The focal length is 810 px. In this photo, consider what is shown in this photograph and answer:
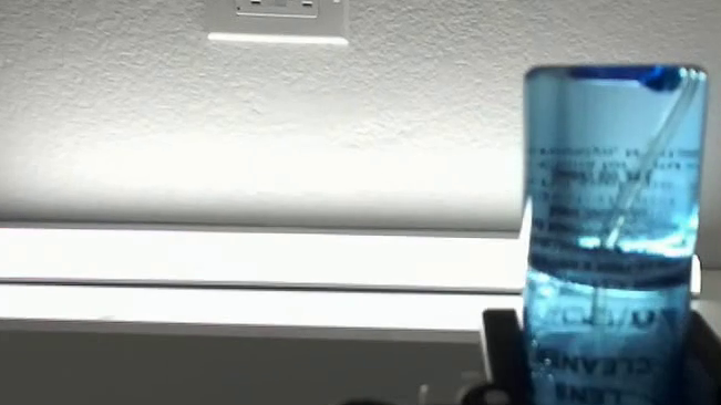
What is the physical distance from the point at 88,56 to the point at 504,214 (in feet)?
1.21

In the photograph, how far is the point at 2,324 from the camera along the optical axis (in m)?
0.42

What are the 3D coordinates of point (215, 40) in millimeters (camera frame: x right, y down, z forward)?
(-117, -131, 693)

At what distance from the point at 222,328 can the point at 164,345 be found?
0.03m

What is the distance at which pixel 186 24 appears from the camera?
2.273 ft

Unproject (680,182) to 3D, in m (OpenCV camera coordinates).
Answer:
(0.054, -0.004, 0.133)

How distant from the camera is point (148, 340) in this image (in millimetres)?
408

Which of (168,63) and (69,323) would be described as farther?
(168,63)

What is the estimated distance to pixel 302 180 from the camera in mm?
710

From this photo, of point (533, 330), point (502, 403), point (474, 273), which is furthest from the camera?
point (474, 273)

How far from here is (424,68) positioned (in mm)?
681

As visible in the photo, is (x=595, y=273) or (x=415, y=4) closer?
(x=595, y=273)

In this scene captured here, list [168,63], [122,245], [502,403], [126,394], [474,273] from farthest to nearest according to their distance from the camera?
[168,63]
[122,245]
[474,273]
[126,394]
[502,403]

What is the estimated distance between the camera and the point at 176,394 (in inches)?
16.29

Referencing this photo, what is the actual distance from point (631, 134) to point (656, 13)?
578 mm

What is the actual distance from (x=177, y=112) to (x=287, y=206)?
0.12 m

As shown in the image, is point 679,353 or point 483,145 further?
point 483,145

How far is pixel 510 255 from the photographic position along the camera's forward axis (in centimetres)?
61.3

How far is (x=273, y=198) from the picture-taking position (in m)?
0.71

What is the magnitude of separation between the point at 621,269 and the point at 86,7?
0.64 meters

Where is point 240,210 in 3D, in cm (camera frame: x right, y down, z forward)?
(-10.2, 0.8, 72.0)

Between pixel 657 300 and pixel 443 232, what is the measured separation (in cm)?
57.1

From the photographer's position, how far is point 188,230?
2.309 feet
